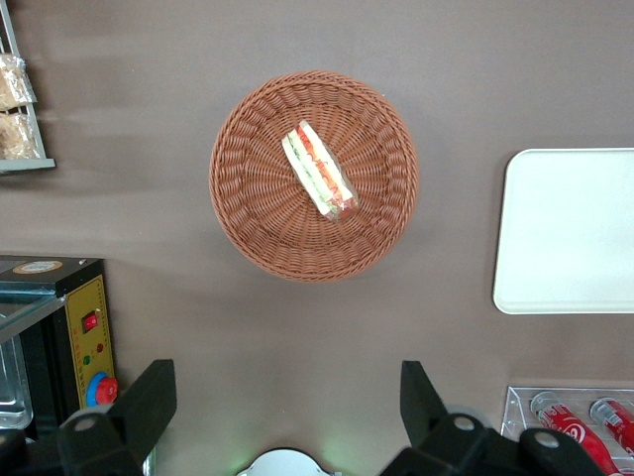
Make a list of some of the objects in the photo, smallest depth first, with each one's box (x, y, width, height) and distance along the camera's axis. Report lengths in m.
1. packaged bread: [282, 120, 78, 101], 0.492 m
2. black toaster oven: [0, 255, 118, 184], 0.529 m
3. round wicker basket: [209, 70, 209, 212], 0.588 m
4. white rectangular tray: [493, 149, 141, 165], 0.607 m
5. red soda can: [530, 392, 92, 84], 0.657 m

